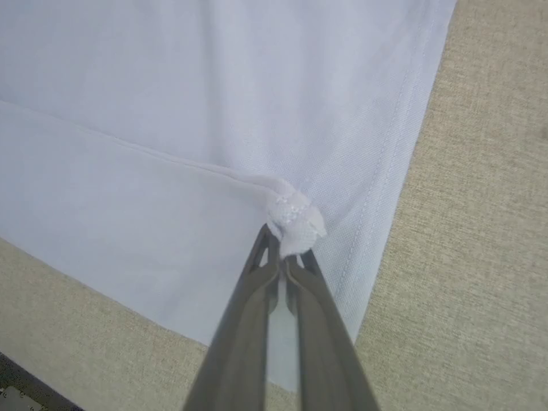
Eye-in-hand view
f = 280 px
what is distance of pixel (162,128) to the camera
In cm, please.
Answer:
Looks like 17.3cm.
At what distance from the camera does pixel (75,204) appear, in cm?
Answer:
Its depth is about 17.4cm.
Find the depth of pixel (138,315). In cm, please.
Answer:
Depth: 16.1cm.
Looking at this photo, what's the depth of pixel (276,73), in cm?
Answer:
It's 16.9cm away.
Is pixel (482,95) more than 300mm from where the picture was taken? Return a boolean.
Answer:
False
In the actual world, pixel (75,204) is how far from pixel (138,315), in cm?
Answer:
The distance is about 8.2cm.
